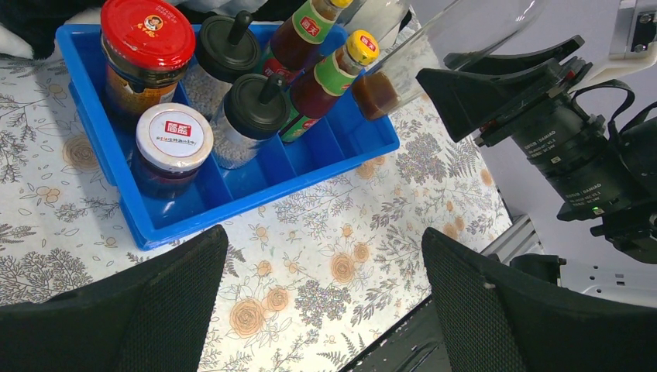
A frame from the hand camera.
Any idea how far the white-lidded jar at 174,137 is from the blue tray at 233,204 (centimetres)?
7.7 centimetres
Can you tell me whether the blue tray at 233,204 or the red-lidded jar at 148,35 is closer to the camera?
the red-lidded jar
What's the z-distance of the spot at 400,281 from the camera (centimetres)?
51.4 centimetres
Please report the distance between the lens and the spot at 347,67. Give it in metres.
0.326 metres
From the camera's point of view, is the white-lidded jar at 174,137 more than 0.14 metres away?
yes
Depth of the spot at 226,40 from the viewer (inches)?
12.6 inches
